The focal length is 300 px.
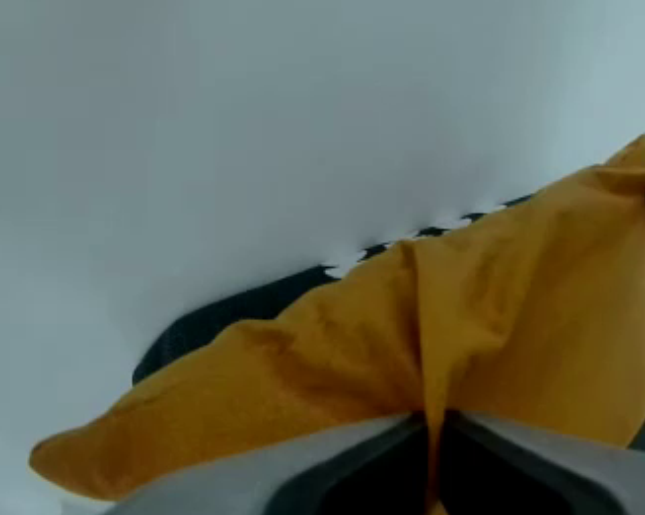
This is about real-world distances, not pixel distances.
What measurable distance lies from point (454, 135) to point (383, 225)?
0.400 ft

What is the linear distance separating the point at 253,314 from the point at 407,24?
28.2cm

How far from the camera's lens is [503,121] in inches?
11.18

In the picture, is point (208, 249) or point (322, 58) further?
point (208, 249)

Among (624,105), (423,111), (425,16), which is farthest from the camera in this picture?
(624,105)

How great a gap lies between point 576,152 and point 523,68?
20.0 cm

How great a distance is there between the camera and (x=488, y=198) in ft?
1.101

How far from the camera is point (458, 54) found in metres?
0.231

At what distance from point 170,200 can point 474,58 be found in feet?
0.962

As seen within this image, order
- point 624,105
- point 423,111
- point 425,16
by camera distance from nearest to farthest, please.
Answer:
1. point 425,16
2. point 423,111
3. point 624,105

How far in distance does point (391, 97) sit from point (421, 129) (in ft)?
0.148

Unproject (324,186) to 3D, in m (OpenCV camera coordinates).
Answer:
(0.000, -0.062, 0.266)

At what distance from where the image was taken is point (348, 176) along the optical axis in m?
0.268

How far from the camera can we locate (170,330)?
287mm

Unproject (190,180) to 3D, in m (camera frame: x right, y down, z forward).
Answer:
(-0.099, -0.056, 0.228)

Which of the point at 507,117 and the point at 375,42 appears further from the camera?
the point at 507,117

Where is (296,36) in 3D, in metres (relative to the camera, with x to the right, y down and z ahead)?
(-0.028, -0.156, 0.196)

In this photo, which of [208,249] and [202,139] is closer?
[202,139]

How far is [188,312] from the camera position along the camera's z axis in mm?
288

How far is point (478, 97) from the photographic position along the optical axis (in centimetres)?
26.1

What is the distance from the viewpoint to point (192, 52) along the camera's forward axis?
18.3cm

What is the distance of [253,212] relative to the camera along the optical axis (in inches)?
10.13

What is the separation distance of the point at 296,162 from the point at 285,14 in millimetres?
110
